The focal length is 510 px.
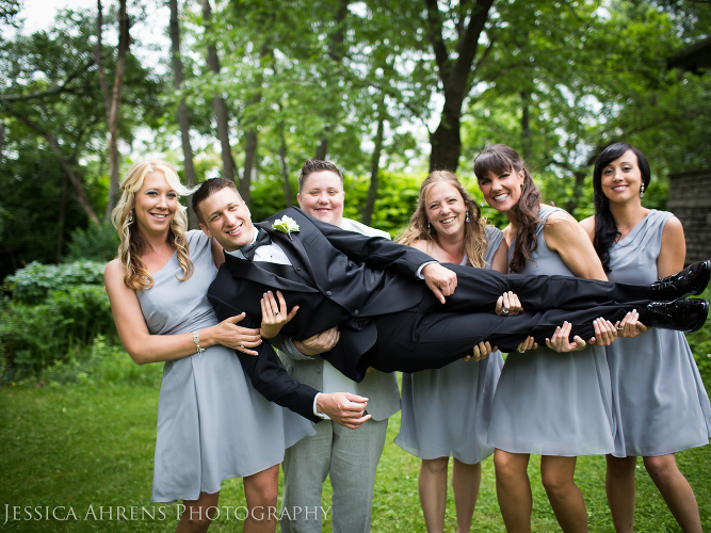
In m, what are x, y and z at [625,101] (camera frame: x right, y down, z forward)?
(5.98, -3.65, 11.13)

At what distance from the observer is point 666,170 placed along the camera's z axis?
1669 cm

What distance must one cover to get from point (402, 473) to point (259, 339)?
271 centimetres

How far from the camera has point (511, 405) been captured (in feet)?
8.71

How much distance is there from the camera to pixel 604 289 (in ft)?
8.41

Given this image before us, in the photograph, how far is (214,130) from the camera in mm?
17455

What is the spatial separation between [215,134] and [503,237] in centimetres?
1604

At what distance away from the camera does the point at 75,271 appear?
9.28m

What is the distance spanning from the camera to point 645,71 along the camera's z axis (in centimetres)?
1019

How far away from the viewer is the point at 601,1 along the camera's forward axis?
11031 millimetres

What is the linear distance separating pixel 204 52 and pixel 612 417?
1193 cm

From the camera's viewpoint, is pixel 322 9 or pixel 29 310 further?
pixel 322 9

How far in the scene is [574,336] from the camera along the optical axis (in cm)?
248

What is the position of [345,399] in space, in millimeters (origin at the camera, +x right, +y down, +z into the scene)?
(-44, 614, 2347)

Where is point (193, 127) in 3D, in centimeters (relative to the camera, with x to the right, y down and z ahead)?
(-544, -468, 1712)

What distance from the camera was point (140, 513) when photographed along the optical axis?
12.8 ft

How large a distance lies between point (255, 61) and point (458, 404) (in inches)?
387

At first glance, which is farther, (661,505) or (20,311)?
(20,311)

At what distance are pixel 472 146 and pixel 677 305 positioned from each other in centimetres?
1348

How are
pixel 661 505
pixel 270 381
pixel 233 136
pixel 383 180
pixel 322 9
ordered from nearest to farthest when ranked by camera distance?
pixel 270 381, pixel 661 505, pixel 322 9, pixel 383 180, pixel 233 136

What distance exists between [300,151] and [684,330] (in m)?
13.0

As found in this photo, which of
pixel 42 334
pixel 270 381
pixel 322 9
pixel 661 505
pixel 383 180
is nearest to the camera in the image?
pixel 270 381
